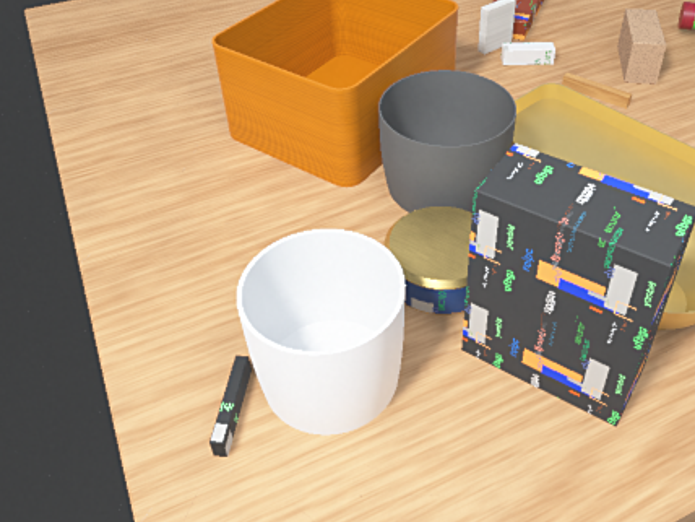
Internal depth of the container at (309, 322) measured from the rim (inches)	3.2
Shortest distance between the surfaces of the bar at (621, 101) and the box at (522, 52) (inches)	1.5
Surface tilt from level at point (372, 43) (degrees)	90
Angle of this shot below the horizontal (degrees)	46
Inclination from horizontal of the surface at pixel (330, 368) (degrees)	89
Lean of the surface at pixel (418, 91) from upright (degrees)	1
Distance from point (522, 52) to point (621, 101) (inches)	4.7
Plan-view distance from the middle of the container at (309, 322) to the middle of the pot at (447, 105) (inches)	8.4
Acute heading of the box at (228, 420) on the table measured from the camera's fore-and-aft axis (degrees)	11
